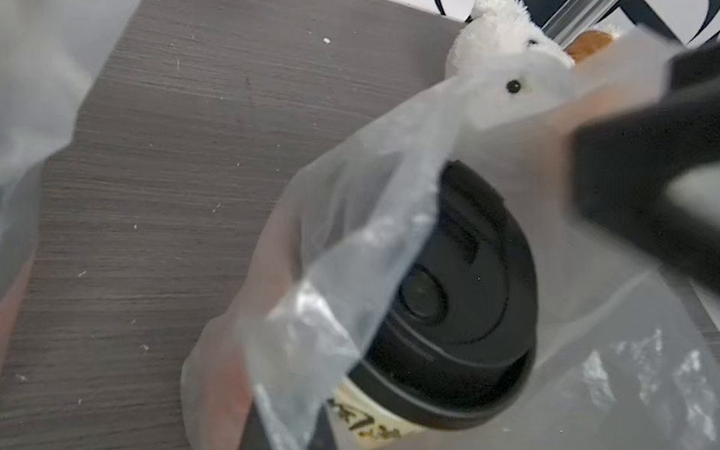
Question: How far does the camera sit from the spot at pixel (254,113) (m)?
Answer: 0.422 m.

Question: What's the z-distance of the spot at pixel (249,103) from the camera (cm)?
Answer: 42.5 cm.

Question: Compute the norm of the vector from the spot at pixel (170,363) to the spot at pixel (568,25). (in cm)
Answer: 76.9 cm.

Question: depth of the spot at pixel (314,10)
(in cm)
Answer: 55.4 cm.

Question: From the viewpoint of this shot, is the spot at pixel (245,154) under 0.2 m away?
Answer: No.

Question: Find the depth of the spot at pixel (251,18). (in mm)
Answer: 486 mm.

